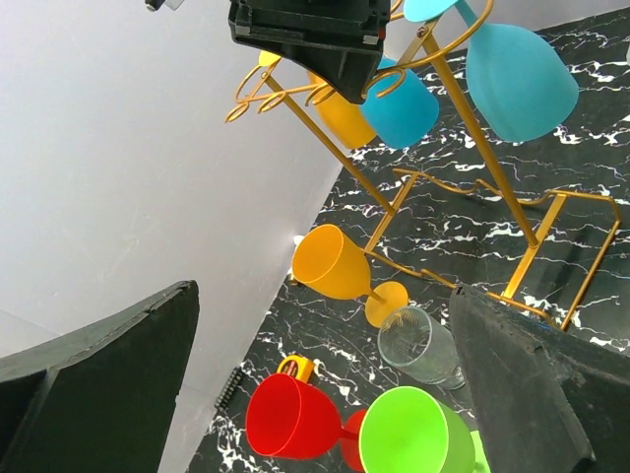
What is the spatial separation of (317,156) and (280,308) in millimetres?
316

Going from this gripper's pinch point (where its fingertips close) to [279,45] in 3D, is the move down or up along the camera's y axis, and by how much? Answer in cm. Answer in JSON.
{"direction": "up", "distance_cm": 14.6}

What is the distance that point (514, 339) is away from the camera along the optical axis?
9.7 cm

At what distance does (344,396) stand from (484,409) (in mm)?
519

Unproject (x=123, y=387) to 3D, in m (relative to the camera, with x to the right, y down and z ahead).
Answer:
(-0.044, 0.035, 0.098)

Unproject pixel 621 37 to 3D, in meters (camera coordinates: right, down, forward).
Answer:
(0.444, -0.287, 0.597)

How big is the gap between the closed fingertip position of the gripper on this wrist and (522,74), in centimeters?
31.9

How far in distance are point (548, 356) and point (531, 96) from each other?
352 millimetres

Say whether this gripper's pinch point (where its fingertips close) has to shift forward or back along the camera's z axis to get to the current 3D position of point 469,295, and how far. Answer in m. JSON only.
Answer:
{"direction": "back", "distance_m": 0.020}

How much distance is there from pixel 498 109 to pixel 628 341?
265mm

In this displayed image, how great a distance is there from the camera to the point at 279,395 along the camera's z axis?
0.486 meters

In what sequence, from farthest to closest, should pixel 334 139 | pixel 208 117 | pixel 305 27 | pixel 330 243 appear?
pixel 334 139
pixel 208 117
pixel 330 243
pixel 305 27

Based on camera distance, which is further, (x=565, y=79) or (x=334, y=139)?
(x=334, y=139)

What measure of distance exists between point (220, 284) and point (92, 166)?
10.95 inches

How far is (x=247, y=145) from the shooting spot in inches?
30.39

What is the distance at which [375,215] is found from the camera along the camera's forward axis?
75.3 cm

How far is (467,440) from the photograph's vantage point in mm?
342

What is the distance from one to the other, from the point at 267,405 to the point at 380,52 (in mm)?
386

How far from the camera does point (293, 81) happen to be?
822mm

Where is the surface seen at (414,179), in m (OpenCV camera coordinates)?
(0.169, -0.095, 0.715)

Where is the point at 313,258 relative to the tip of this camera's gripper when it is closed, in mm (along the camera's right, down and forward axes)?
(-4, 11, 429)

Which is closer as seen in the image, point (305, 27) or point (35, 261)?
point (305, 27)

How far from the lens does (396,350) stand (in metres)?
0.480

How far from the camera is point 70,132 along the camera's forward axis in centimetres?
60.0

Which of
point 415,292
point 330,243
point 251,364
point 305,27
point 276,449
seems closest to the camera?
point 305,27

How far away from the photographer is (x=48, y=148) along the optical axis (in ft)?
1.925
